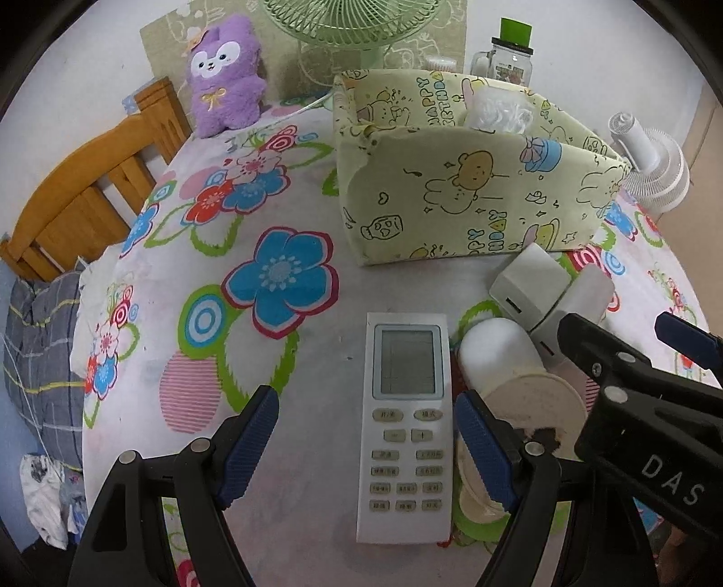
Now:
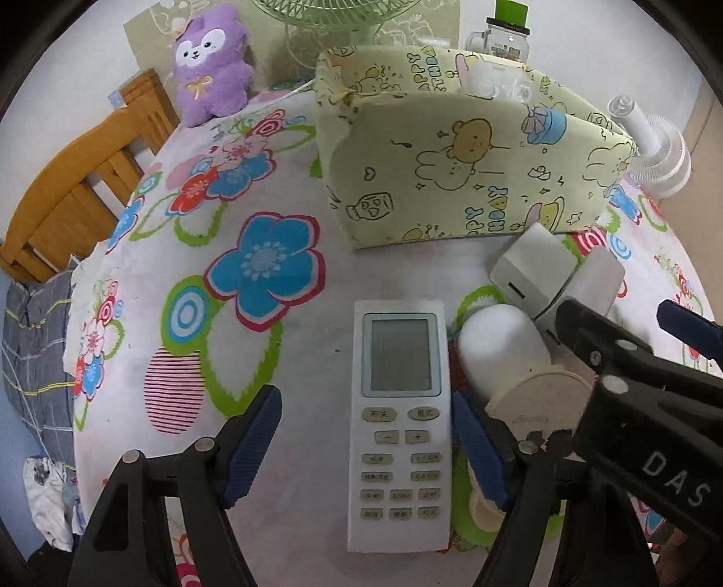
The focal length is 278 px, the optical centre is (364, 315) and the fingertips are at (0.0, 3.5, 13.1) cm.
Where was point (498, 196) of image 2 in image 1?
[498, 219]
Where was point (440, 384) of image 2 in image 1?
[443, 389]
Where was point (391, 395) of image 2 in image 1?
[398, 398]
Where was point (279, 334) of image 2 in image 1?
[295, 342]
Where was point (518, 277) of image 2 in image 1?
[515, 293]
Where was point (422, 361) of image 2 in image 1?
[427, 368]
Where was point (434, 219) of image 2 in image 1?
[440, 239]
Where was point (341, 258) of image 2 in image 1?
[354, 273]
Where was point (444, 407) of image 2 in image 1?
[447, 409]
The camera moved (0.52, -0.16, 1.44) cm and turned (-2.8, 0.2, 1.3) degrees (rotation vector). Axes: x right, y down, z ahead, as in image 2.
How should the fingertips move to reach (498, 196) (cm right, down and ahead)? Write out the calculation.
Same point in image 1: (498, 219)
Lens distortion: too large to triangulate
Depth by eye ~ 13.0 cm
Right of the camera ~ 7.4 cm
Down from the camera ~ -6.6 cm
Offset = (right, down, depth) - fingertips = (7.4, -6.6, 13.0) - (0.0, 3.5, 13.1) = (7.4, -10.1, -0.1) cm
Is that point where the fingertips would close? no
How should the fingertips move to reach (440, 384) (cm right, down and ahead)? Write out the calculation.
Same point in image 1: (443, 389)
Lens distortion: small
Corrected for the turn = (443, 389) rotated by (2.8, -0.2, -1.3) degrees = (443, 373)
Parallax in y = 373 - 384 = -11 px
Pixels from centre = 373 - 315 = 58 px
Depth = (focal length * move down - pixels from centre * move ahead) / parallax = (278 * (-0.16) - 58 * 1.44) / (-11) = (-44.48 - 83.52) / (-11) = -128 / (-11) = 11.6 cm
Right of the camera ~ 3.3 cm
Down from the camera ~ 3.0 cm
Offset = (right, down, depth) - fingertips = (3.3, 3.0, 11.6) - (0.0, 3.5, 13.1) = (3.3, -0.5, -1.5) cm
Is that point where the fingertips would close? maybe
